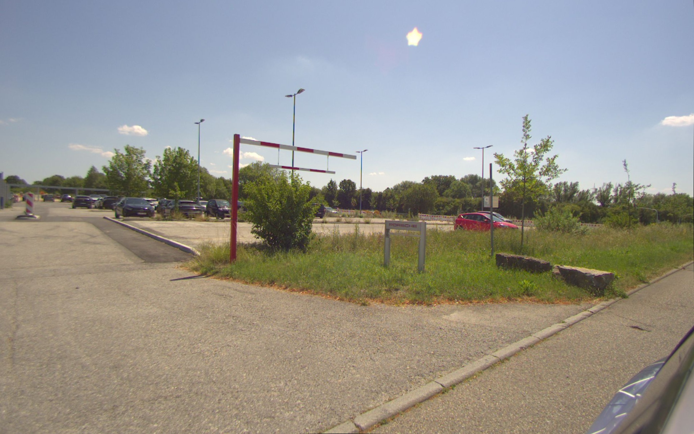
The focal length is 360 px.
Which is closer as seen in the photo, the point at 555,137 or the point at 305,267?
the point at 305,267

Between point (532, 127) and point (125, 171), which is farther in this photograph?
point (125, 171)

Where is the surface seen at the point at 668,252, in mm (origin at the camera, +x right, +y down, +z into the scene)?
(12739, 1478, 14024)

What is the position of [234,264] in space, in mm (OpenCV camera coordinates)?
(-2161, 995, 7166)

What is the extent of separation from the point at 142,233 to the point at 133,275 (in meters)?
8.36

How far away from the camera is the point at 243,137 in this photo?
8001mm

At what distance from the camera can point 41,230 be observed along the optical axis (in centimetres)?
1352

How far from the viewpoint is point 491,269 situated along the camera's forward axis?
7467mm

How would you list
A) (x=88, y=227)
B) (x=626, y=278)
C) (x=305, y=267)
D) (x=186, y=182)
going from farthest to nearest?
(x=186, y=182) > (x=88, y=227) > (x=626, y=278) > (x=305, y=267)

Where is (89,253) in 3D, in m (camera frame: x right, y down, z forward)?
(-6.12, 0.95, 8.70)

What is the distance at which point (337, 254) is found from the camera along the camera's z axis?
8572 mm

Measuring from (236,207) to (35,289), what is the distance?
3.59m

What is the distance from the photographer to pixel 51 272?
6.66 m

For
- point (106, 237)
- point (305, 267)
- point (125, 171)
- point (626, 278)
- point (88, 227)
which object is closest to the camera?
point (305, 267)

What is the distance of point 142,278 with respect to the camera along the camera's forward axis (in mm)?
6504

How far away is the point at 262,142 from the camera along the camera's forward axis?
27.1 feet

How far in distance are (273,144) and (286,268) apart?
2943mm

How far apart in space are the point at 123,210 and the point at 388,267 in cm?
2190

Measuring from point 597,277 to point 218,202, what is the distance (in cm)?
2672

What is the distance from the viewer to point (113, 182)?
48.3 meters

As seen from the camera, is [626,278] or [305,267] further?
[626,278]

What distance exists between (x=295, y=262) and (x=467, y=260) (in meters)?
4.34

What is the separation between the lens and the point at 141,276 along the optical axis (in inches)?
260
